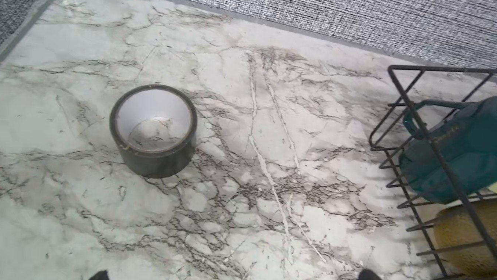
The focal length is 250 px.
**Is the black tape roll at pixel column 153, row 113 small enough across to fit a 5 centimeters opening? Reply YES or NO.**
NO

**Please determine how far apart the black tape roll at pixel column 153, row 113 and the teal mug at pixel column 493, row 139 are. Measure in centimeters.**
around 36.6 centimeters

